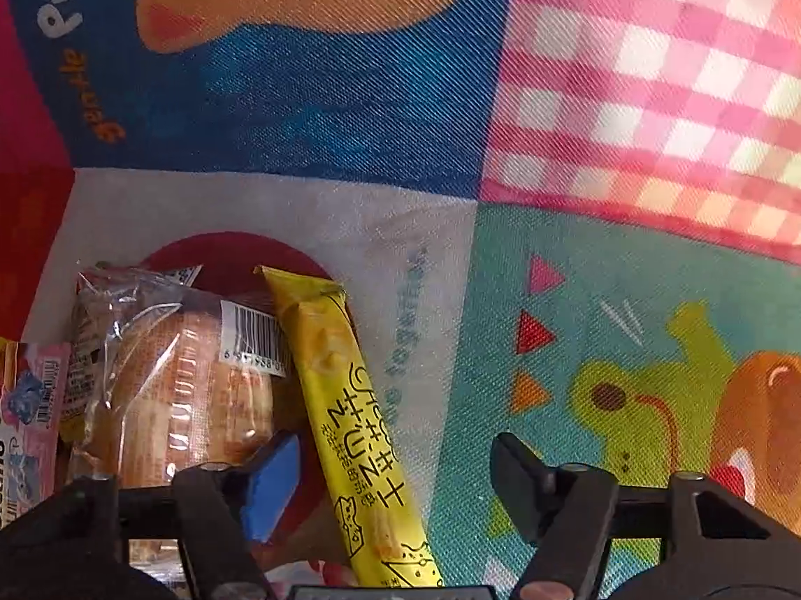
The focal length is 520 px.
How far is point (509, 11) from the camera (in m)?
0.134
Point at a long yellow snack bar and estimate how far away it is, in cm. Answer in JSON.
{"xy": [348, 400], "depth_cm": 16.7}
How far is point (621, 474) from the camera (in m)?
0.177
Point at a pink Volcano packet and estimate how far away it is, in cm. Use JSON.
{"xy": [23, 428], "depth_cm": 17.1}
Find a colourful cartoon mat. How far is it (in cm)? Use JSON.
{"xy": [701, 58], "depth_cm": 13.1}
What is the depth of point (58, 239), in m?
0.219
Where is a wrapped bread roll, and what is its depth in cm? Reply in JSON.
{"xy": [177, 393], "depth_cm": 14.2}
